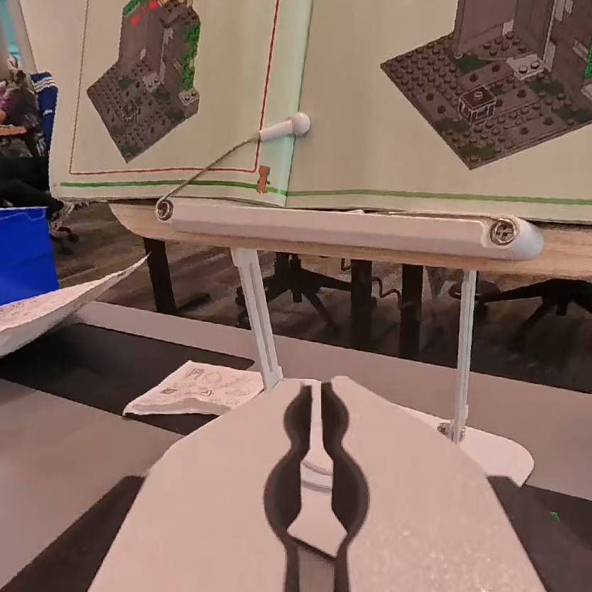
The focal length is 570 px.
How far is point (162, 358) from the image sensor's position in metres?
0.57

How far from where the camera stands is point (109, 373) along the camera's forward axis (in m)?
0.54

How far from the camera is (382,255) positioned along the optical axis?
307 mm

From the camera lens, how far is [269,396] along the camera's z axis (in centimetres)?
11.7

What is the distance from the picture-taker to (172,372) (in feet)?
1.77

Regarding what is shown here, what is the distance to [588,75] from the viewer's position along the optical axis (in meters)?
0.26

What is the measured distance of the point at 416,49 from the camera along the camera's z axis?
0.30 meters
